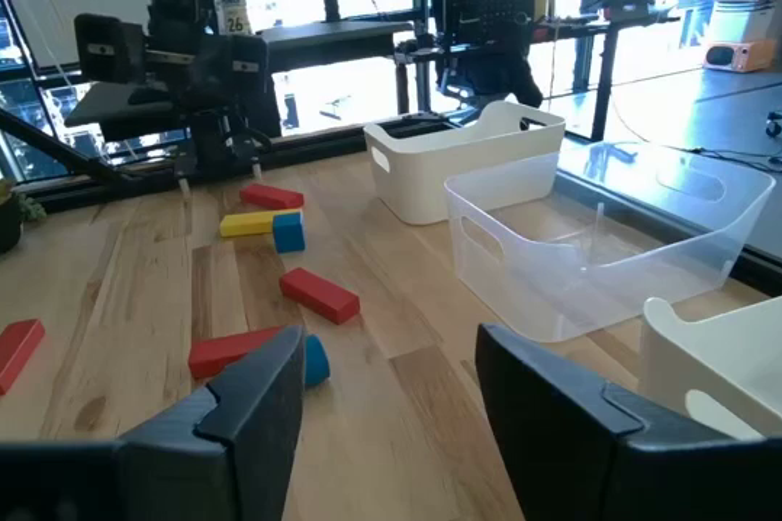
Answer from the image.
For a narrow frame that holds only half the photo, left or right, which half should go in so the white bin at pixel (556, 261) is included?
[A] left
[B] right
[B]

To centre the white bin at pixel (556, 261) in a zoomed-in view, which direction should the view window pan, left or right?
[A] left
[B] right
[B]

